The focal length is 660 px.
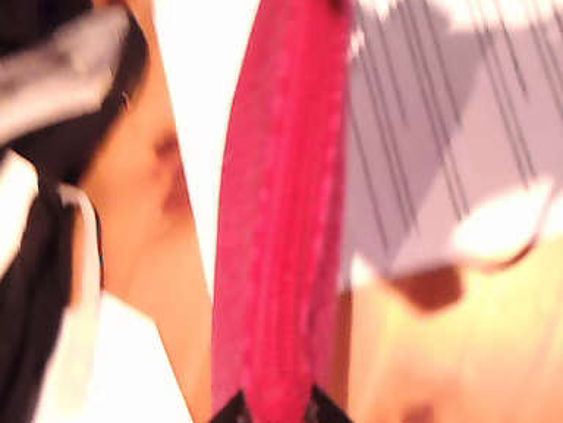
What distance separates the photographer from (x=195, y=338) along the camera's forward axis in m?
0.353

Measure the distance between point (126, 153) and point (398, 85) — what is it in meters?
0.158

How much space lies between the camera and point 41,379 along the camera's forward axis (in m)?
0.366

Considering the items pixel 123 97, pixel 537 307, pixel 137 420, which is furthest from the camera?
pixel 123 97

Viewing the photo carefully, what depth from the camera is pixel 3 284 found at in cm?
37.0

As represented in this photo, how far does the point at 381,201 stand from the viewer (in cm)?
34.7

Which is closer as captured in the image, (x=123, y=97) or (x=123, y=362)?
(x=123, y=362)

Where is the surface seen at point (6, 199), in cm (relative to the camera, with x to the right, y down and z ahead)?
(-16.4, -0.7, 39.4)

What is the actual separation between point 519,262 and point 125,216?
21.4cm

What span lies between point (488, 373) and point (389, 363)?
0.047 meters

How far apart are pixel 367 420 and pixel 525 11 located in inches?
8.74

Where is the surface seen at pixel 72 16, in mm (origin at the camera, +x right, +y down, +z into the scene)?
(-122, -112, 393)

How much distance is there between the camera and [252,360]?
0.118 meters

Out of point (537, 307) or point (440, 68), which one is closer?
point (537, 307)

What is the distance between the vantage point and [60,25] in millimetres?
388

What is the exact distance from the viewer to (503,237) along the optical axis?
0.329m

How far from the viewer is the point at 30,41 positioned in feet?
1.247

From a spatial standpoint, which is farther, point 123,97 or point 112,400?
point 123,97

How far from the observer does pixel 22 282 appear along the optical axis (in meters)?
0.360

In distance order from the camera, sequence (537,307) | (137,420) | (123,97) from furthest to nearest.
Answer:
(123,97)
(137,420)
(537,307)

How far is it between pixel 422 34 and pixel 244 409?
29.0cm

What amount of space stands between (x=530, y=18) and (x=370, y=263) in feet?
0.485

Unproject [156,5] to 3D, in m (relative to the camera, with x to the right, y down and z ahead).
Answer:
(-0.076, -0.123, 0.408)
